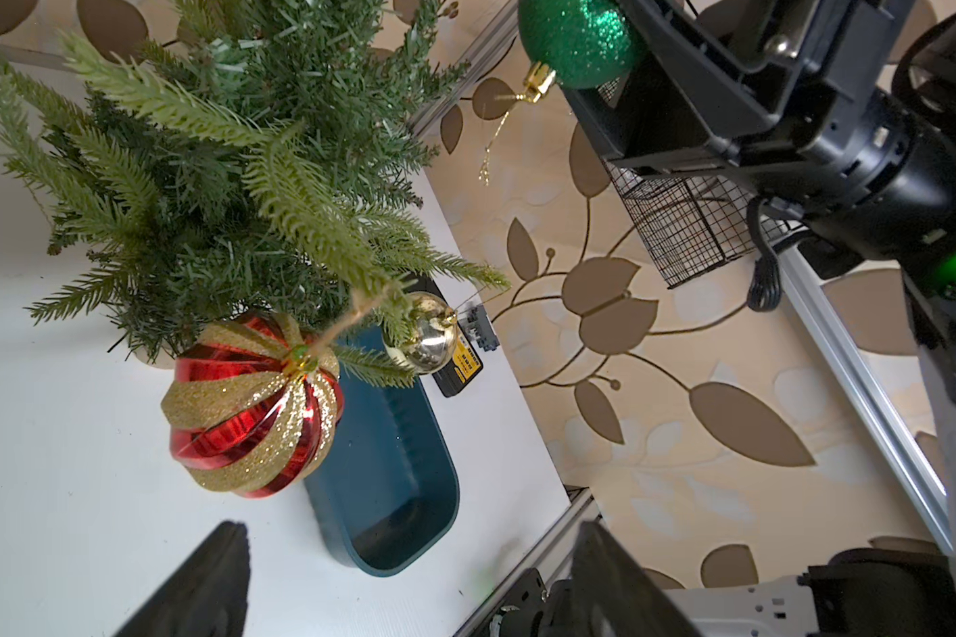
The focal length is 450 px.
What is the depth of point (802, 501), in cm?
59.4
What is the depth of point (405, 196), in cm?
31.0
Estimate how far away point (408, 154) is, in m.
0.305
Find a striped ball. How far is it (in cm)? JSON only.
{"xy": [252, 404], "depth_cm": 17.2}
